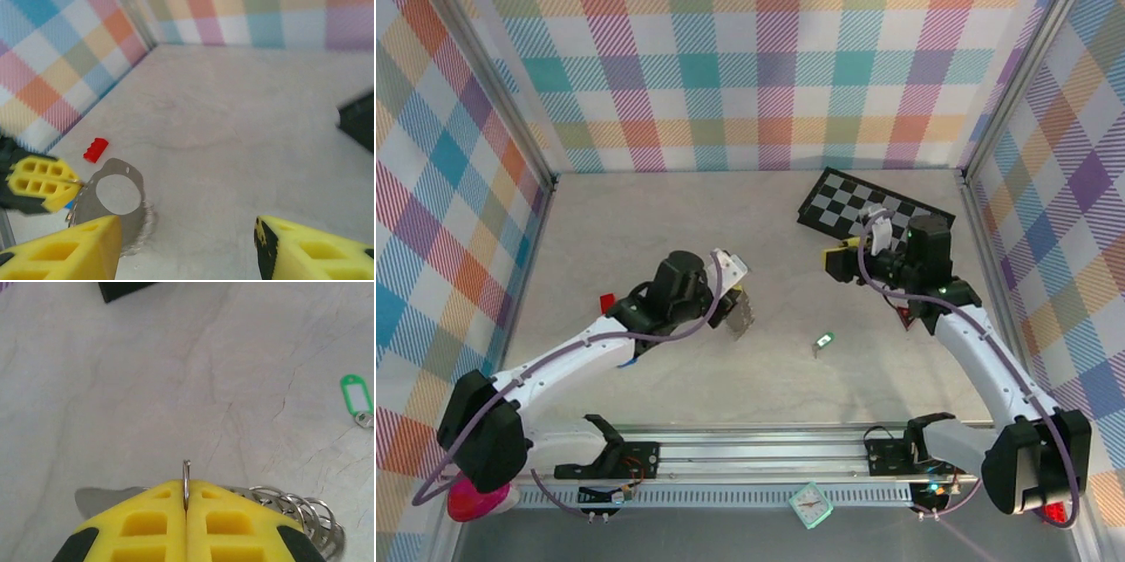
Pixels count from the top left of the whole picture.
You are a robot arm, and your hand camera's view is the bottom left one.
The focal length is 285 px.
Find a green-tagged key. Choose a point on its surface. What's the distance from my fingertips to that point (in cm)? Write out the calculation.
Where the fingertips would meet: pixel (186, 497), depth ≈ 9.3 cm
Green-tagged key: pixel (356, 396), depth ≈ 28.2 cm
Ahead = object depth - fingertip depth = 28.2 - 9.3 = 18.9 cm
Right of the fingertips ≈ 17.2 cm
Down from the fingertips ≈ -2.9 cm
Straight-line distance = sqrt(ahead^2 + right^2 + down^2) = sqrt(18.9^2 + 17.2^2 + (-2.9)^2) = 25.7 cm
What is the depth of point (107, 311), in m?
0.40
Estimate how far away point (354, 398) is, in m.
0.28
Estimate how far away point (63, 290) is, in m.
0.44
